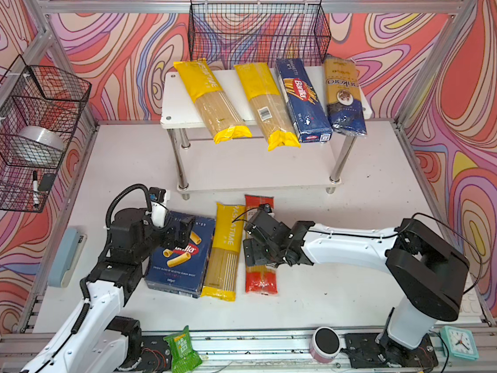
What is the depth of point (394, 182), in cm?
107.1
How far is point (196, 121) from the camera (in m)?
0.752
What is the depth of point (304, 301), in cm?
83.0
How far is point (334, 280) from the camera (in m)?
0.873
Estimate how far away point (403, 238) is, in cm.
50.8
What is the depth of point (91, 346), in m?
0.503
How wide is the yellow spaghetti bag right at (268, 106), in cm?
8.0
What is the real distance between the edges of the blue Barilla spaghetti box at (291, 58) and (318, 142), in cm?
26.4
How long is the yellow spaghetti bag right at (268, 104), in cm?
27.0
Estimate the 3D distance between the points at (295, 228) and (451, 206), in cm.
62.7
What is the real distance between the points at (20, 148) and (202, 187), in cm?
47.2
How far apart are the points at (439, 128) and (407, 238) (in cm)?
71.5
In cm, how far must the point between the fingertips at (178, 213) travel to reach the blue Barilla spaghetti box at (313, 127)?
41.0
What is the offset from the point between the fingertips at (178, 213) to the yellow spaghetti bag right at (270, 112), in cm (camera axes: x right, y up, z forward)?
22.7, 25.0, -12.1
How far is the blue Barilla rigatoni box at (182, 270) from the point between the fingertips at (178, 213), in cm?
14.1
